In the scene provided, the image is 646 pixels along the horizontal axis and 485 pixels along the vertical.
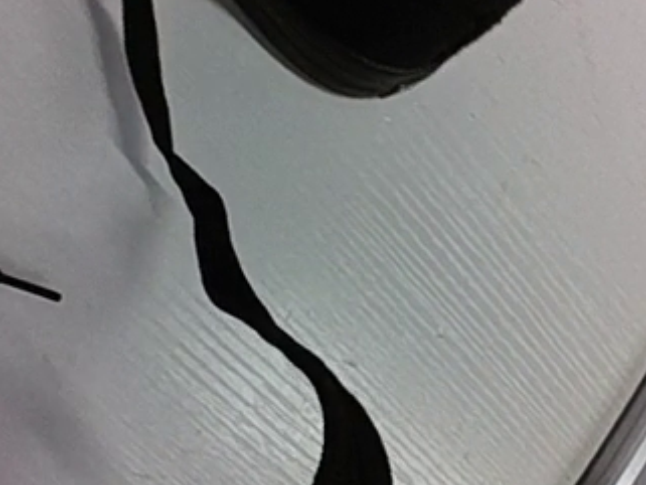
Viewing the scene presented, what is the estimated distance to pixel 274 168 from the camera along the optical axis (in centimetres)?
22.4

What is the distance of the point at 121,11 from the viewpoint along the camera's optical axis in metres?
0.209

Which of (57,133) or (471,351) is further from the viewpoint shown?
(471,351)

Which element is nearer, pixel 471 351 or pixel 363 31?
pixel 363 31

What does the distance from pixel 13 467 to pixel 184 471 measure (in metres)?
0.053

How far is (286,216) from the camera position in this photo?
22.4 cm

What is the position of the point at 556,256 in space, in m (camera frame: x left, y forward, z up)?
(-0.093, 0.262, -0.006)

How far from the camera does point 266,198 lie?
8.73 inches

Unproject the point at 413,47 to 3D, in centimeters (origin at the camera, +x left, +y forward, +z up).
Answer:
(-2.7, 20.1, 5.9)

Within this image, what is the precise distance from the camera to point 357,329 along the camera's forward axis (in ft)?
0.750

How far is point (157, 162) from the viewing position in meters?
0.210

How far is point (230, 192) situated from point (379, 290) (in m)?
0.061

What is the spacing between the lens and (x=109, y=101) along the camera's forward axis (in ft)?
0.675

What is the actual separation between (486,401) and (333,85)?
4.99 inches

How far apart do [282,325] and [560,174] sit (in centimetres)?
13.1

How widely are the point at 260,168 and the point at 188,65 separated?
41 mm

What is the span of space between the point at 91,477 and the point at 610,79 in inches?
10.38

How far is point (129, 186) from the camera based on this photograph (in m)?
0.206

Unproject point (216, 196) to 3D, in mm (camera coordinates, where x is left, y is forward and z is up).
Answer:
(34, 216, 15)

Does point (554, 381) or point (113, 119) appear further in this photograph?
point (554, 381)

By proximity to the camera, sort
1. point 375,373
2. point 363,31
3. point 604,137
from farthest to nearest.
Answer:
1. point 604,137
2. point 375,373
3. point 363,31

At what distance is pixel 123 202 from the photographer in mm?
205

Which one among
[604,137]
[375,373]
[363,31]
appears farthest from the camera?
[604,137]
